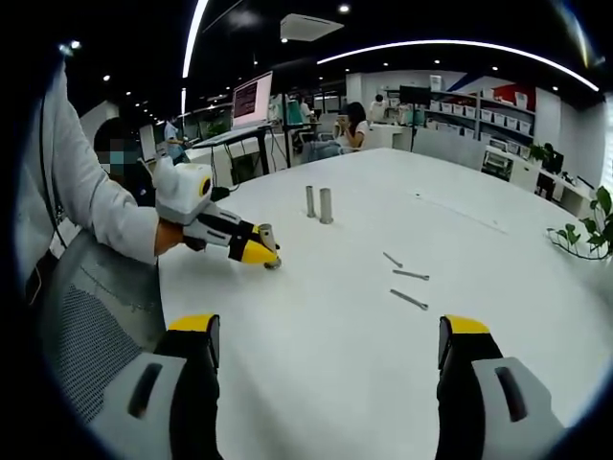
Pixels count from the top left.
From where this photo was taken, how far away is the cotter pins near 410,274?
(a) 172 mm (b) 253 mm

(b) 253 mm

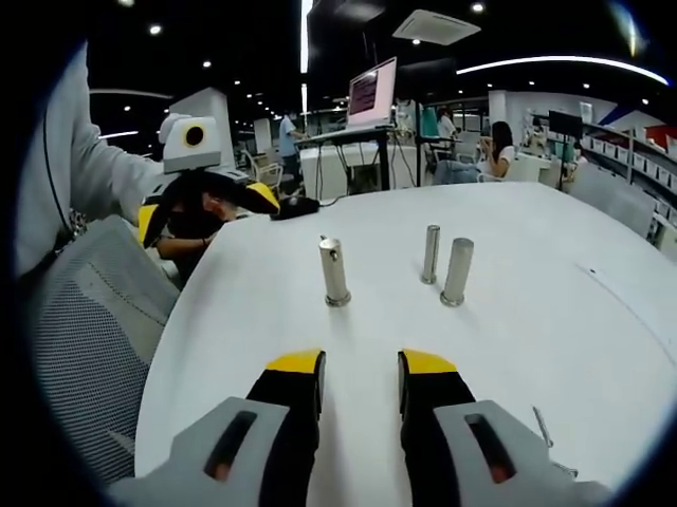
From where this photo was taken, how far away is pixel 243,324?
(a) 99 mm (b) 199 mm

(b) 199 mm

